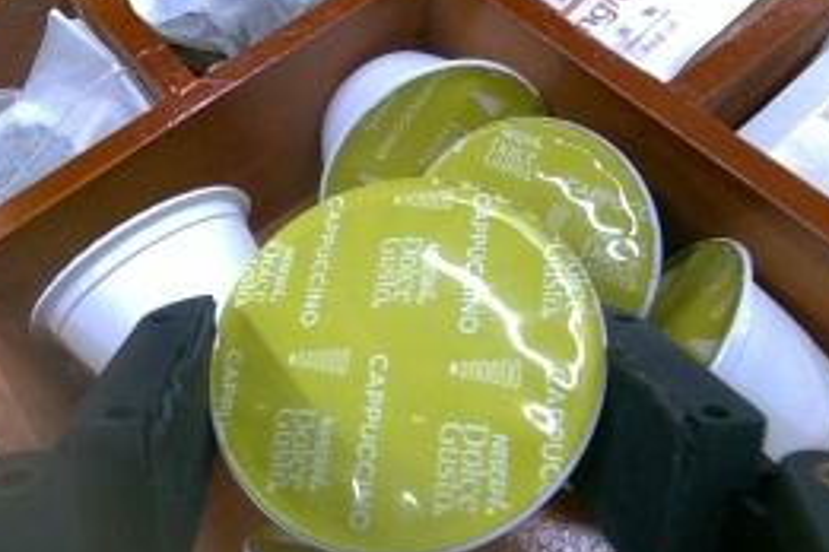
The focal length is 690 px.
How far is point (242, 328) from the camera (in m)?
0.091
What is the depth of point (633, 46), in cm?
15.2
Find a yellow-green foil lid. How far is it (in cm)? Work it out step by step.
Position in the image: (408, 372)
Endpoints: (217, 339), (599, 403)
Span in pixels = √((599 − 217)² + (403 − 339)²) = 387 px
Physical span ≈ 4.8 cm
Depth = focal length × physical span ÷ span in pixels = 690 × 4.8 ÷ 387 = 8.6 cm
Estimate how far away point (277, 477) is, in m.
0.083
